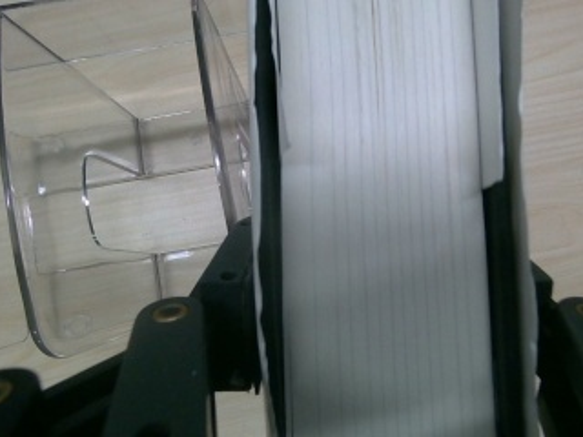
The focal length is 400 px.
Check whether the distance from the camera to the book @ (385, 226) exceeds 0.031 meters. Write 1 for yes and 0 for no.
1

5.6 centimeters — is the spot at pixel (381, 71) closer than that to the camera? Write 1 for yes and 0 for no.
0

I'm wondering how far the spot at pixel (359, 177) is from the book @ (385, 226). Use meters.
Close to 0.010 meters.

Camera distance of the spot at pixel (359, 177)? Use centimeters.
Around 7.0 centimeters.

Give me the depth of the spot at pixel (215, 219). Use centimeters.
Depth: 28.3 centimeters.

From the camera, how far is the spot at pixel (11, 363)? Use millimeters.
284 millimeters or so.

